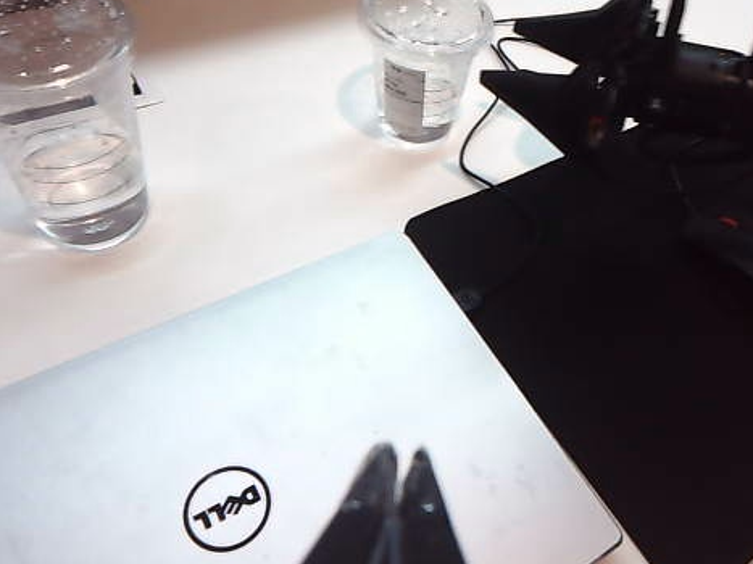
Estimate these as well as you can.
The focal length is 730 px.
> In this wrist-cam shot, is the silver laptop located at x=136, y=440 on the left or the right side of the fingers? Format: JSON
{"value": "left"}
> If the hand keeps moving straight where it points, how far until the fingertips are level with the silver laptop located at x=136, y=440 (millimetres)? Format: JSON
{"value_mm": 196}
